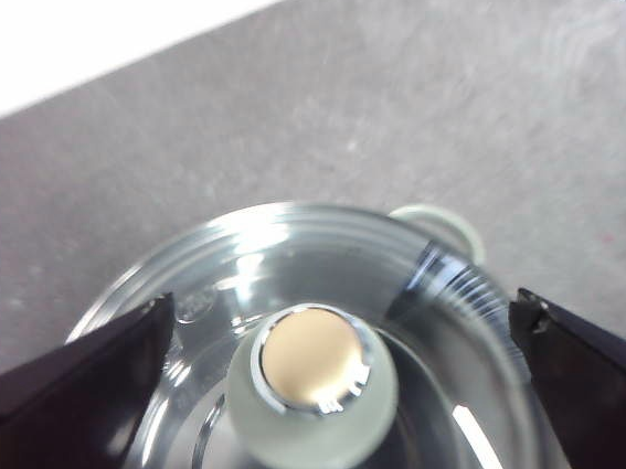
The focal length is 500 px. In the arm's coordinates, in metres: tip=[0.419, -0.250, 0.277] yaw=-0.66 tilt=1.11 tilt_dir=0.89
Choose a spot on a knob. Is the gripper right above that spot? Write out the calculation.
Knob: pixel (311, 383)
Spot straight below the gripper: (339, 430)
Gap right in the picture ≈ -0.010 m
Gap up in the picture ≈ 0.008 m
Picture right, in the arm's axes = (cos(yaw), sin(yaw)) = (cos(-0.66), sin(-0.66)) = (0.790, -0.613)
Picture up, in the arm's axes = (-sin(yaw), cos(yaw)) = (0.613, 0.790)
Move = gap right * picture right + gap up * picture up = -0.010 * (0.790, -0.613) + 0.008 * (0.613, 0.790) = (-0.003, 0.012) m
Goal = tip + move = (0.419, -0.250) + (-0.003, 0.012) = (0.416, -0.238) m
Length of the move = sqrt((-0.003)^2 + 0.012^2) = 0.012 m
Lined up (within 0.02 m)? 0.012 < 0.02, so yes
